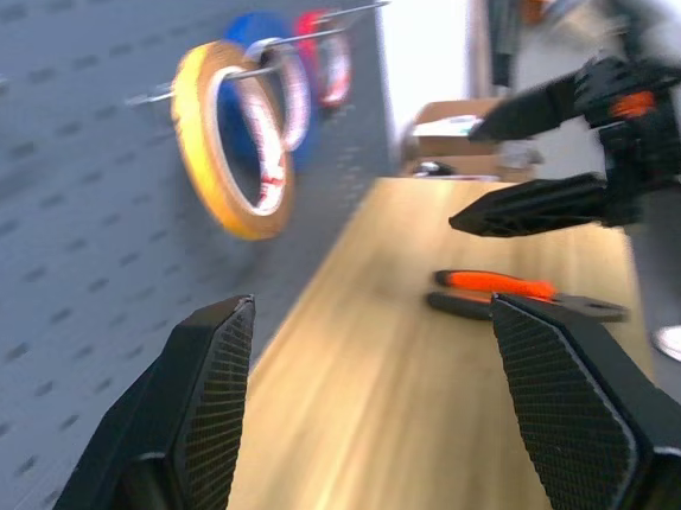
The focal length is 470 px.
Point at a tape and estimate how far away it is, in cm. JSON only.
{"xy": [207, 64], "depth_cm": 23.1}
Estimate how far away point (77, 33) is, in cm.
20.6
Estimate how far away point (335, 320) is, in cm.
40.6
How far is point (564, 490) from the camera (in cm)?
7.4
